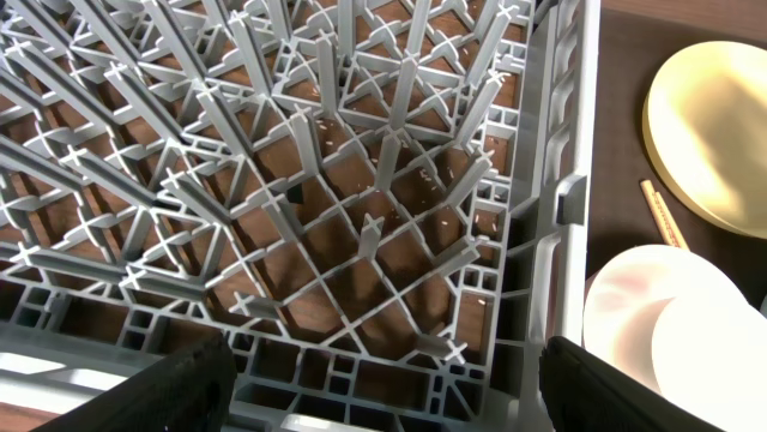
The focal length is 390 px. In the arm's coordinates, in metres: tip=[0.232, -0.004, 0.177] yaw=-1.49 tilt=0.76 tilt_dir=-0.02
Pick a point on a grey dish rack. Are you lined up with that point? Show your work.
Grey dish rack: pixel (100, 306)
Spot straight below the gripper: (358, 343)
Error right in the image ~ -0.177 m
Error up in the image ~ 0.021 m
Image right, in the arm's axes = (cos(yaw), sin(yaw)) = (cos(-1.49), sin(-1.49)) = (0.081, -0.997)
Image up, in the arm's axes = (-sin(yaw), cos(yaw)) = (0.997, 0.081)
Move = error right * image right + error up * image up = -0.177 * (0.081, -0.997) + 0.021 * (0.997, 0.081) = (0.007, 0.178) m
Goal = tip + move = (0.232, -0.004) + (0.007, 0.178) = (0.239, 0.174) m
Distance to move = sqrt(0.007**2 + 0.178**2) = 0.178 m
Lined up (within 0.02 m)? 0.178 >= 0.02, so no
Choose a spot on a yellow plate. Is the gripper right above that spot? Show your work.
Yellow plate: pixel (704, 118)
Spot straight below the gripper: (358, 343)
Error right in the image ~ 0.301 m
Error up in the image ~ 0.194 m
Image right, in the arm's axes = (cos(yaw), sin(yaw)) = (cos(-1.49), sin(-1.49)) = (0.081, -0.997)
Image up, in the arm's axes = (-sin(yaw), cos(yaw)) = (0.997, 0.081)
Move = error right * image right + error up * image up = 0.301 * (0.081, -0.997) + 0.194 * (0.997, 0.081) = (0.218, -0.284) m
Goal = tip + move = (0.232, -0.004) + (0.218, -0.284) = (0.450, -0.288) m
Distance to move = sqrt(0.218**2 + (-0.284)**2) = 0.358 m
Lined up (within 0.02 m)? 0.358 >= 0.02, so no
